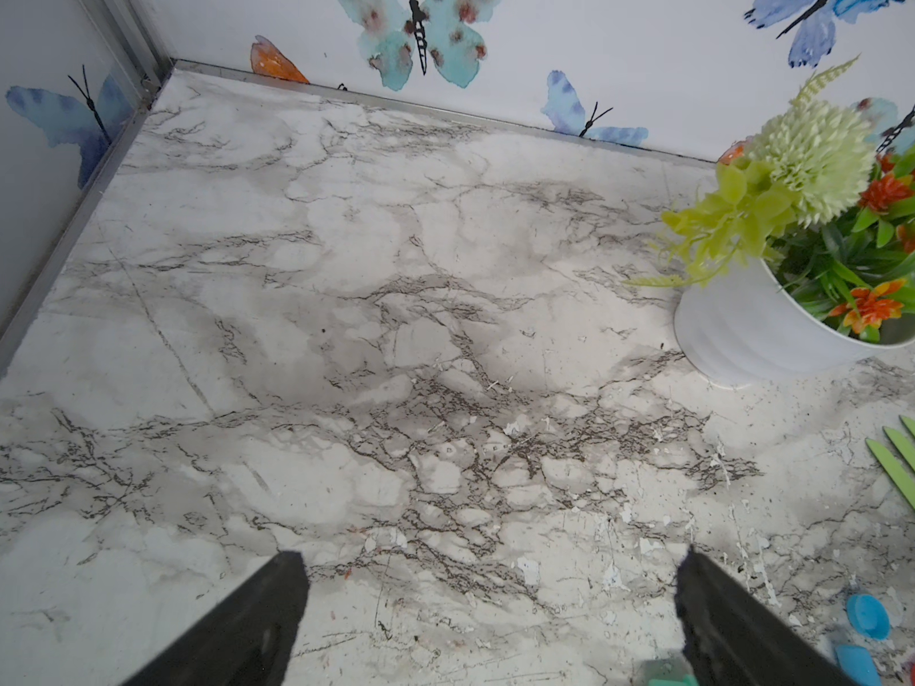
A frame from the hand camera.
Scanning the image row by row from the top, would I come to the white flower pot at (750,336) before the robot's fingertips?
yes
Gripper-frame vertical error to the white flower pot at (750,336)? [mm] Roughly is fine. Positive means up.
-24
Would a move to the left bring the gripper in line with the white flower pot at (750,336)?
no
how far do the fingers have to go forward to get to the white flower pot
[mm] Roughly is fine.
178
